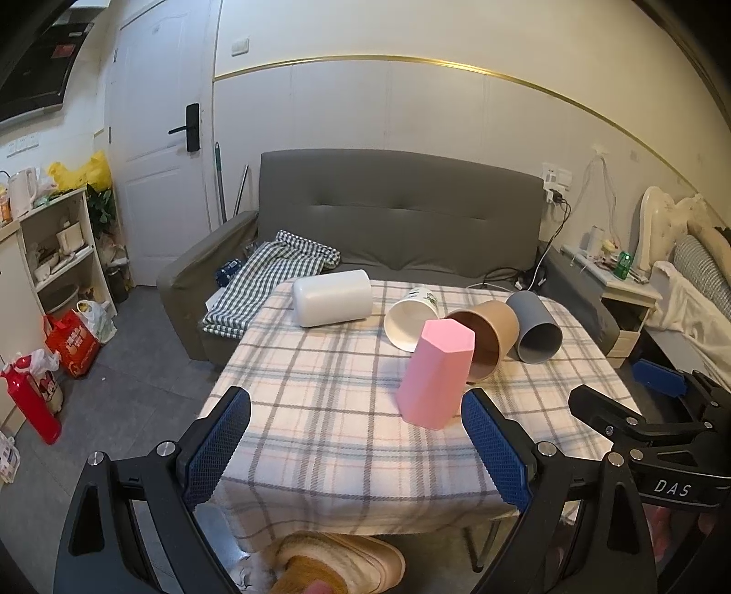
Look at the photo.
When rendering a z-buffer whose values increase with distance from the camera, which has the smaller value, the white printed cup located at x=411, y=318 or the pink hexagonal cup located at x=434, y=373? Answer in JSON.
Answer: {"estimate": "the pink hexagonal cup"}
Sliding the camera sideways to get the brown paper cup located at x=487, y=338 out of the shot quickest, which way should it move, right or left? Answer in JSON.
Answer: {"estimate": "left"}
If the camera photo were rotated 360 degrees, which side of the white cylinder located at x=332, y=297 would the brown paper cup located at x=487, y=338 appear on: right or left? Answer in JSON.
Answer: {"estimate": "right"}
